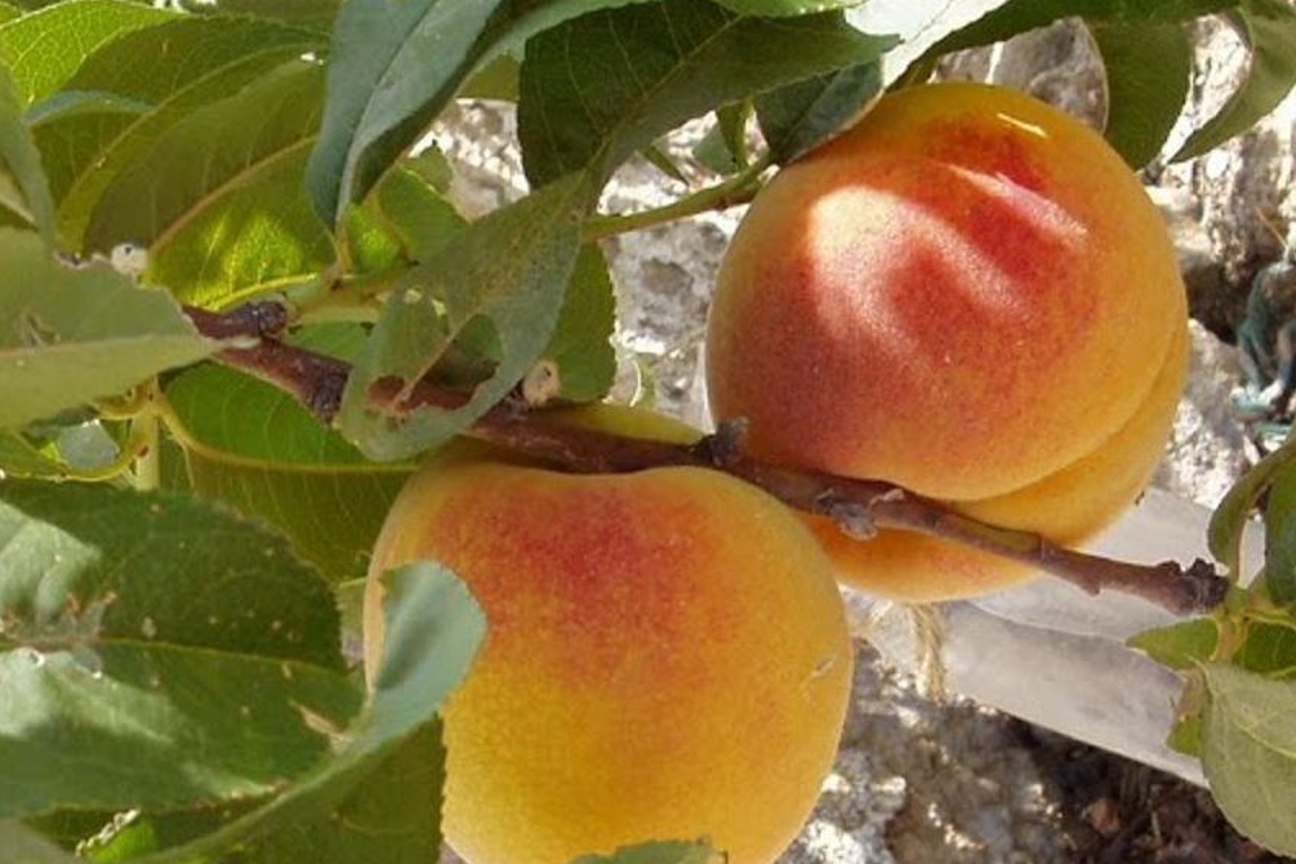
Q1. does the yellow peach located at x=958, y=325 sit closer to the lens than pixel x=168, y=600 does
Write 1 for yes and 0 for no.
A1. 0

Q2. farther from camera: pixel x=1030, y=217 or pixel x=143, y=578?
A2. pixel x=1030, y=217

Q3. Could you estimate how far pixel x=208, y=428 is from the camera?
A3. 24.3 in

